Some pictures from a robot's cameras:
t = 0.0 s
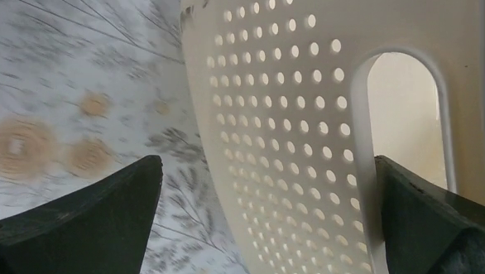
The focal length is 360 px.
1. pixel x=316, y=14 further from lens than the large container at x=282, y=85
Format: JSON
{"result": false}
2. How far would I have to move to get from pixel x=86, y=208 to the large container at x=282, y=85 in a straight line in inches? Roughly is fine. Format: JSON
{"result_in": 3}
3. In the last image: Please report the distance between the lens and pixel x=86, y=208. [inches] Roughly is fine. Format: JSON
{"result_in": 4}
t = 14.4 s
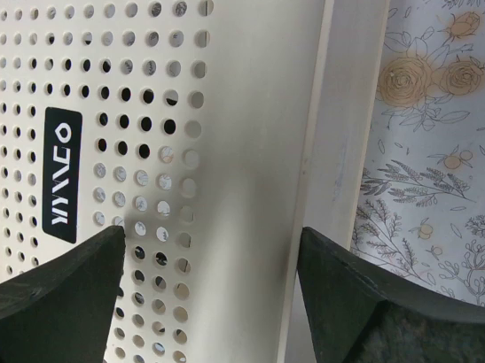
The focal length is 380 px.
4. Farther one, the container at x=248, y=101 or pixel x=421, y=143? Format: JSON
{"result": "pixel x=421, y=143"}
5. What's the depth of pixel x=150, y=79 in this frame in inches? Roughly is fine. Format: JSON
{"result_in": 5}
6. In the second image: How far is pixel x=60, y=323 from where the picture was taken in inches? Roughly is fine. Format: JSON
{"result_in": 3}
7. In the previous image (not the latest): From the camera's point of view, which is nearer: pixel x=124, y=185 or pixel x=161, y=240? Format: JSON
{"result": "pixel x=124, y=185"}
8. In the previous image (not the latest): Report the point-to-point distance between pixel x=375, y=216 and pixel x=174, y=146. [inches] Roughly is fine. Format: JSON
{"result_in": 7}
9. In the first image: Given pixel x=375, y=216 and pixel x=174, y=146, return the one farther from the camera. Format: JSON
{"result": "pixel x=174, y=146"}
